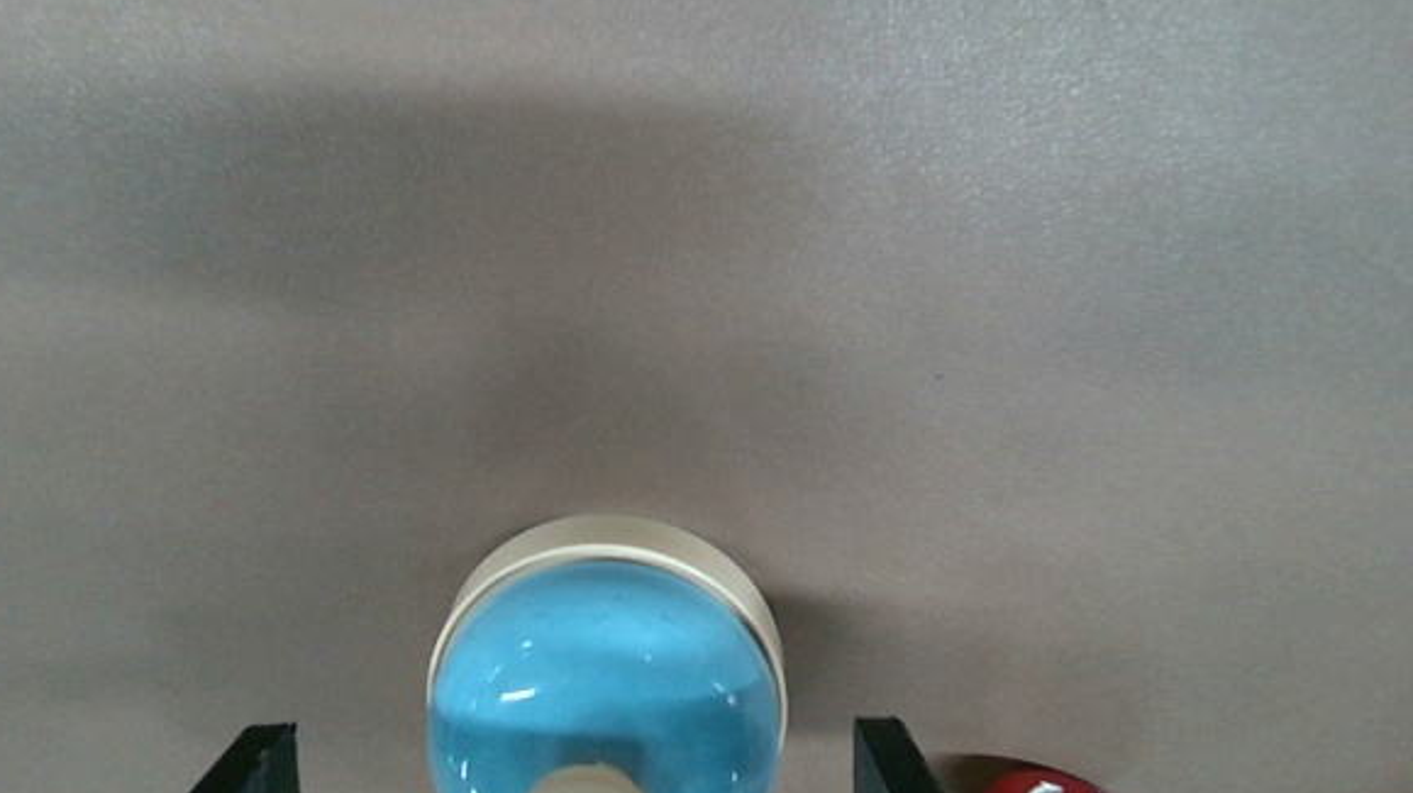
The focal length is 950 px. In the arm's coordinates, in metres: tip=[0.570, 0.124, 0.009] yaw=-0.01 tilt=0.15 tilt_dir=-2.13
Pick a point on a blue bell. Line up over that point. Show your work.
Blue bell: pixel (606, 708)
Where the gripper would land: (575, 737)
Offset right in the image ≈ 0.008 m
Offset up in the image ≈ 0.018 m
Image right, in the arm's axes = (cos(yaw), sin(yaw)) = (cos(-0.01), sin(-0.01)) = (1.000, -0.010)
Image up, in the arm's axes = (-sin(yaw), cos(yaw)) = (0.010, 1.000)
Move = offset right × image right + offset up × image up = 0.008 × (1.000, -0.010) + 0.018 × (0.010, 1.000) = (0.008, 0.018) m
New position = tip + move = (0.570, 0.124) + (0.008, 0.018) = (0.578, 0.142) m
Length of the move = √(0.008² + 0.018²) = 0.01970 m
Already lined up (within 0.02 m)? 0.01970 < 0.02, so yes
